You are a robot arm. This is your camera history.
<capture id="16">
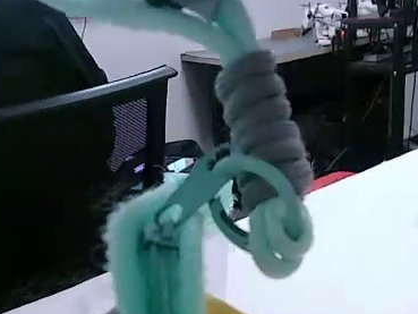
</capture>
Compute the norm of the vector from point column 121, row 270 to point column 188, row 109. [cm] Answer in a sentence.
The actual distance between point column 121, row 270 and point column 188, row 109 is close to 249.2 centimetres.
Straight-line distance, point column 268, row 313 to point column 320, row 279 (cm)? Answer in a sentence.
The distance separating point column 268, row 313 and point column 320, row 279 is roughly 6.6 centimetres.
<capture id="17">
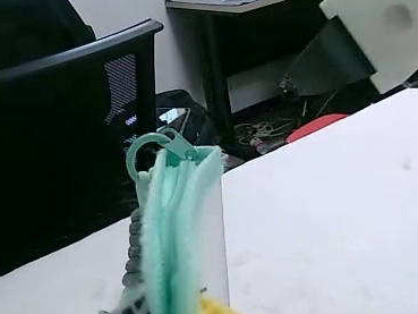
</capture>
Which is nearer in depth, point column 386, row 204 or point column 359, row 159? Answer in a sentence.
Checking point column 386, row 204 against point column 359, row 159, the one with less depth is point column 386, row 204.
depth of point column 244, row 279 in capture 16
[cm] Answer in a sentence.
From the lens, point column 244, row 279 in capture 16 is about 49.8 centimetres away.
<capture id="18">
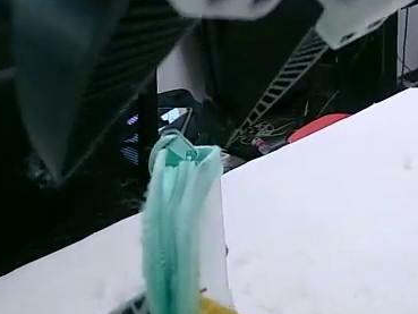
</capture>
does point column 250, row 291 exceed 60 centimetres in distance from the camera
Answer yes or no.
No.
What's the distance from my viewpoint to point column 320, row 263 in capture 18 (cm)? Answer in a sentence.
Looking through the camera, point column 320, row 263 in capture 18 is about 42.4 centimetres away.
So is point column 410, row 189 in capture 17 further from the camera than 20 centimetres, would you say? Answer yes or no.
Yes.
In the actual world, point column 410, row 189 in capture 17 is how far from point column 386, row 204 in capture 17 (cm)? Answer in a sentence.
The distance from point column 410, row 189 in capture 17 to point column 386, row 204 in capture 17 is 3.1 centimetres.
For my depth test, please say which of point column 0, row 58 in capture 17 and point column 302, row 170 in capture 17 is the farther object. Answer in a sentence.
Comparing how far point column 0, row 58 in capture 17 and point column 302, row 170 in capture 17 are from the camera, the farther is point column 0, row 58 in capture 17.
